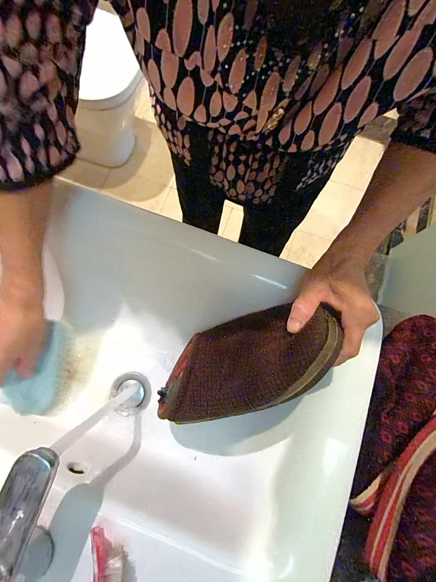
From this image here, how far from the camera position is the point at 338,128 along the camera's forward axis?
22.2 cm

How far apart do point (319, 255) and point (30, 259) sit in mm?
1022

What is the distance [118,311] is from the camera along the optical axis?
389 millimetres

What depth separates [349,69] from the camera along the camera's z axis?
0.18m

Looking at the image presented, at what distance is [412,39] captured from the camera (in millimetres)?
161

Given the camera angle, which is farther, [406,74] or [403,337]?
[403,337]

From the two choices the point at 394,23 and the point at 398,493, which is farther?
the point at 398,493

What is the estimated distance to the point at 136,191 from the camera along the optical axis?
1.11 metres

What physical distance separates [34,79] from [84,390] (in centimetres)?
35.6

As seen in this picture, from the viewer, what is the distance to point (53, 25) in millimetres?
189

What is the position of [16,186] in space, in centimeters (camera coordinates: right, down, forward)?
(-18.9, -9.7, 25.3)

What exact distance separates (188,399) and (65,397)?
0.603ft

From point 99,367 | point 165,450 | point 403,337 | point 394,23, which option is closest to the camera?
point 394,23

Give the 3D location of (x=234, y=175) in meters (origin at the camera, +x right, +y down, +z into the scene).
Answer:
(0.023, -0.160, 0.375)

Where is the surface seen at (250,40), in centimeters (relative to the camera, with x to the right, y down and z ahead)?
(2.1, -16.4, 17.6)

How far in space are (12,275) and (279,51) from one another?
1.015 feet

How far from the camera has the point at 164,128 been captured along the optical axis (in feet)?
1.35

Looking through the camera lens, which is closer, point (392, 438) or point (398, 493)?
point (398, 493)

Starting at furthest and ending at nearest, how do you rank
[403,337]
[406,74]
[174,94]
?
[403,337] > [174,94] > [406,74]

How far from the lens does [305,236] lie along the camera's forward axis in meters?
1.12

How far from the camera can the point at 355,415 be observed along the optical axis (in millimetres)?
275

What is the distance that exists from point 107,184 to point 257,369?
3.502 ft

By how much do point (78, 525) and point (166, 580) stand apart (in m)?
0.09
